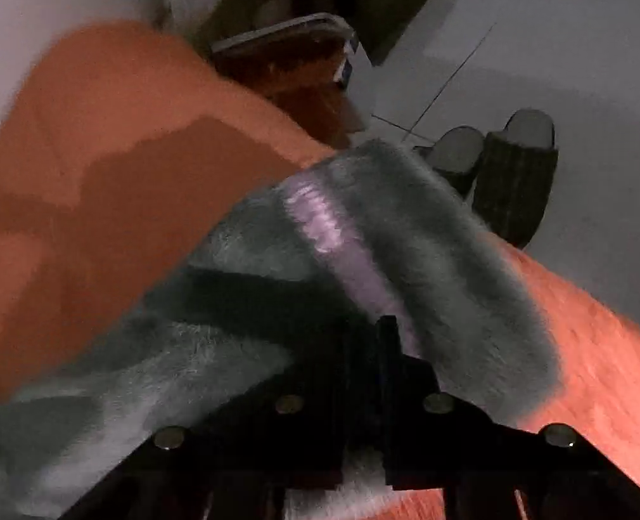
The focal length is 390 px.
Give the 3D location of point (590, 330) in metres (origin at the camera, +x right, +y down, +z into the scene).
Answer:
(0.124, 0.036, 0.148)

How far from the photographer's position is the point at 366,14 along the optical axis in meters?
0.710

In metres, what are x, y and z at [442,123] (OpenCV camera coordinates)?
(0.241, -0.269, 0.713)

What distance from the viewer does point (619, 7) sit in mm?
572

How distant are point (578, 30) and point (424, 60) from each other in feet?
1.254

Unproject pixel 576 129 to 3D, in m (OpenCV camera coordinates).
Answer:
(0.473, -0.237, 0.579)

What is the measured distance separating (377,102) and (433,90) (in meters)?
0.127

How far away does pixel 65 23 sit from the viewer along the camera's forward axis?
2.260 ft

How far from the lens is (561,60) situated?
62.2 centimetres

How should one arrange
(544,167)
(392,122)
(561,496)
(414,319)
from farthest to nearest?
1. (392,122)
2. (544,167)
3. (414,319)
4. (561,496)

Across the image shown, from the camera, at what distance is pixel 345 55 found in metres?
0.658

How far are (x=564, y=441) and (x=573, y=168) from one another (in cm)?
67.5

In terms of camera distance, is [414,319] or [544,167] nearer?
[414,319]

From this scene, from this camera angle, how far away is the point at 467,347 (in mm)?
123

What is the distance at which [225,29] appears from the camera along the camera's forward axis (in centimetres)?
66.3

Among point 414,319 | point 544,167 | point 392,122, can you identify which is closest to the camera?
point 414,319

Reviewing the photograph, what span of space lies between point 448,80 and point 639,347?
743 mm

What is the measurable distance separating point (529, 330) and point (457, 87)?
0.740 m

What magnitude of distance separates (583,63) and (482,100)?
0.831 feet

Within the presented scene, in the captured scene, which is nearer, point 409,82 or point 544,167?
point 544,167

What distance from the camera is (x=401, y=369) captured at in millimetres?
93

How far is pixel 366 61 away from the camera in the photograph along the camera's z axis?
2.452 feet

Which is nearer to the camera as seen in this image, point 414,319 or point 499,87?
point 414,319
